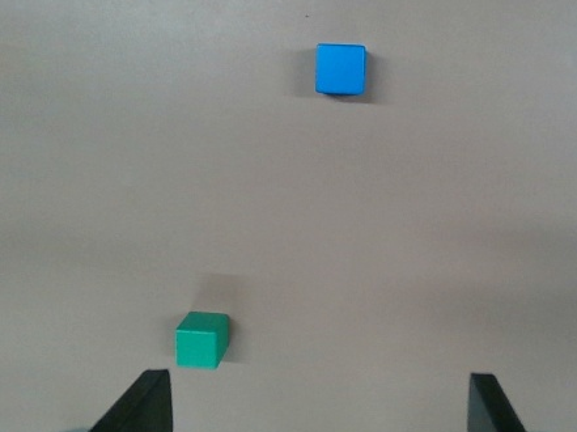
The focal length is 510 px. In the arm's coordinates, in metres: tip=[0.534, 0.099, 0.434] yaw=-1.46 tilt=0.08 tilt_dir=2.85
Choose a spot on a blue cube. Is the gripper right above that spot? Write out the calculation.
Blue cube: at (340, 68)
Spot straight below the gripper: (358, 180)
Offset right in the image ≈ -0.014 m
Offset up in the image ≈ 0.124 m
Image right, in the arm's axes = (cos(yaw), sin(yaw)) = (cos(-1.46), sin(-1.46)) = (0.111, -0.994)
Image up, in the arm's axes = (-sin(yaw), cos(yaw)) = (0.994, 0.111)
Move = offset right × image right + offset up × image up = -0.014 × (0.111, -0.994) + 0.124 × (0.994, 0.111) = (0.122, 0.028) m
New position = tip + move = (0.534, 0.099) + (0.122, 0.028) = (0.656, 0.127) m
Distance to move = √(0.122² + 0.028²) = 0.125 m
Lined up (within 0.02 m)? 0.125 ≥ 0.02, so no
